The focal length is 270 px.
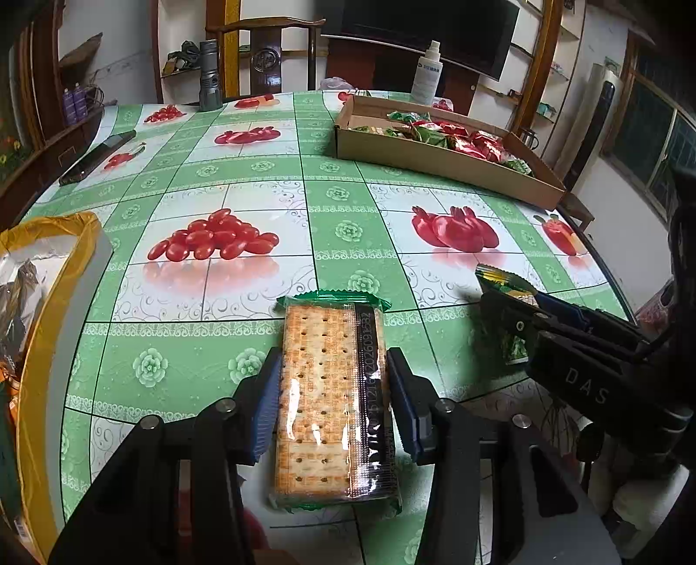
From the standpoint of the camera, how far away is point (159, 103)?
905 mm

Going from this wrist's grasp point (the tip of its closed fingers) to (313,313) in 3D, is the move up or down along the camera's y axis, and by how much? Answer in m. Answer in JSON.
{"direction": "up", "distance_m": 0.022}

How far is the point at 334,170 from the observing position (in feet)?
0.819

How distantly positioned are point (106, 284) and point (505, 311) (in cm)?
25.3

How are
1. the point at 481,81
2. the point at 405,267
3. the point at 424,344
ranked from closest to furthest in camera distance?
the point at 424,344
the point at 405,267
the point at 481,81

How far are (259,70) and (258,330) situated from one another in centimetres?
108.1

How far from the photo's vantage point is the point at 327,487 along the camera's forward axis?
3.01 inches

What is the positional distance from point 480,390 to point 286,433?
0.346 feet

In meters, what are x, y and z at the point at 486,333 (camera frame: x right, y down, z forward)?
(0.096, 0.031, 0.149)

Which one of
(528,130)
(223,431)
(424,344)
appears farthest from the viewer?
(528,130)

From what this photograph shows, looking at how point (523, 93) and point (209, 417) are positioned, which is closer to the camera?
point (209, 417)

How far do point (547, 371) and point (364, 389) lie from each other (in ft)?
0.240

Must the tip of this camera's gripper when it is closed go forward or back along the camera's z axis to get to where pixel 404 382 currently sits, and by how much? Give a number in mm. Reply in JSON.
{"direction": "back", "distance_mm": 41}

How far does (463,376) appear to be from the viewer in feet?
0.427

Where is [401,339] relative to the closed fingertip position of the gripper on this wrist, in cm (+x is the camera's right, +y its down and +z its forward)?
(3.7, -0.5, 1.2)

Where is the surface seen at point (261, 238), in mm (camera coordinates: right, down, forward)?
(-51, -32, 179)

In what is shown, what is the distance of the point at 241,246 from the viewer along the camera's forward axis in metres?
0.173

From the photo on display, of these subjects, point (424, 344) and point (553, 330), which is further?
point (424, 344)

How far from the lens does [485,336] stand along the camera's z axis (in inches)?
5.80

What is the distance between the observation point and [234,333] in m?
0.133

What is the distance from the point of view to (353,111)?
15.00 inches

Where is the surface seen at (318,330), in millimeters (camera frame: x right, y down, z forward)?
(-7, 20, 118)

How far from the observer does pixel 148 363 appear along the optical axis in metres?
0.114

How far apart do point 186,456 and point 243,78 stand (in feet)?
5.210

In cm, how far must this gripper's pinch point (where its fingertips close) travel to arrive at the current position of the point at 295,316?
2.9

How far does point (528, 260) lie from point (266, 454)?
252mm

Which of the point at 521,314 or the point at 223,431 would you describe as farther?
the point at 521,314
